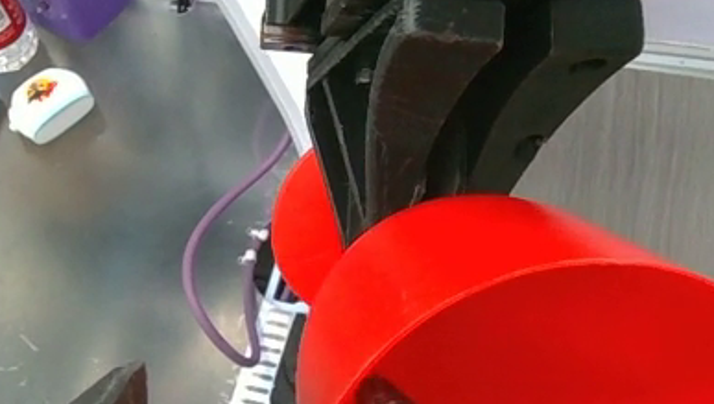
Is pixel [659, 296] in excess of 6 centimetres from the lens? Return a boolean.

True

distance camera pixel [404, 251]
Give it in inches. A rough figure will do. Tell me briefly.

Looking through the camera, pixel [404, 251] is about 6 inches away.

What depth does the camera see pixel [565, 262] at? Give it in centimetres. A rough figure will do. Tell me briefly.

The distance between the lens and pixel [565, 262] is 12 centimetres.

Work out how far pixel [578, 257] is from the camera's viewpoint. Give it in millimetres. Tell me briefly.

Relative to the camera, pixel [578, 257] sits at a depth of 123 millimetres.

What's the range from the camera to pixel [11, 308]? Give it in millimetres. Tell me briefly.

The depth of pixel [11, 308] is 640 millimetres.

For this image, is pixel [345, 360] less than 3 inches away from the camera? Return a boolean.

False

